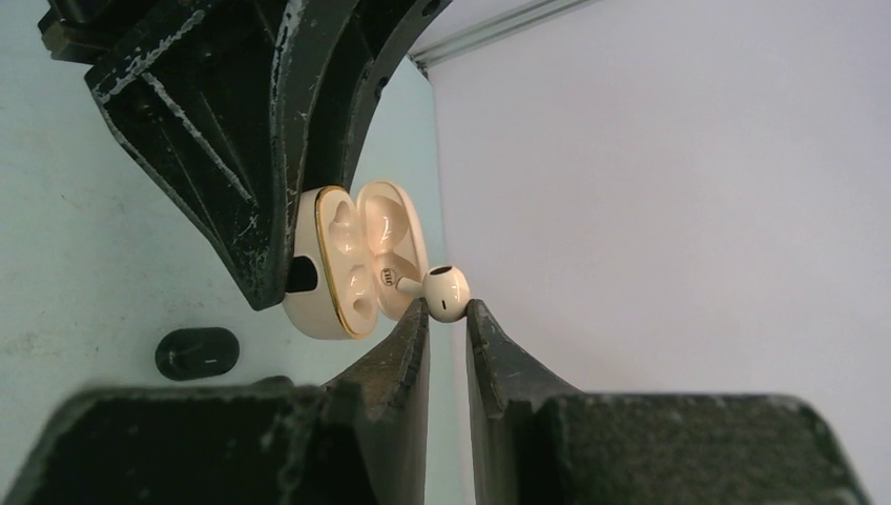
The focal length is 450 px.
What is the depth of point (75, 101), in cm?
32.0
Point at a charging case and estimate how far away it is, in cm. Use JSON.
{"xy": [360, 249], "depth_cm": 16.0}
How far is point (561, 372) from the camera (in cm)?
70.4
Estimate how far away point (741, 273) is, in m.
0.624
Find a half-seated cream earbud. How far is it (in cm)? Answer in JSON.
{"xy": [443, 288], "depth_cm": 13.9}
